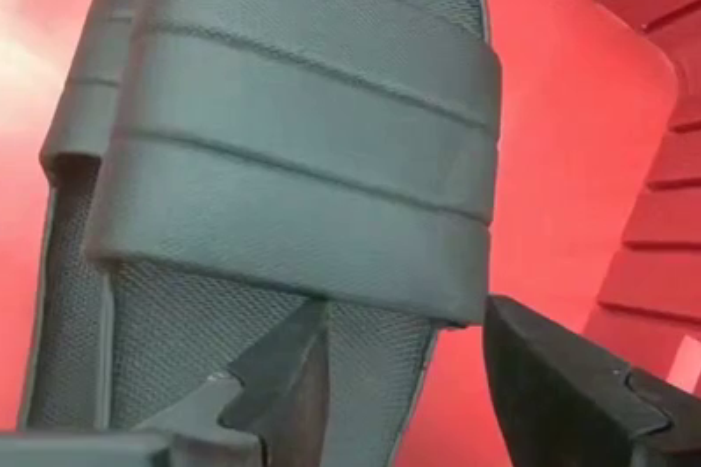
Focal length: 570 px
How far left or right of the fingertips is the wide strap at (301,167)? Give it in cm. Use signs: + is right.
-1.9
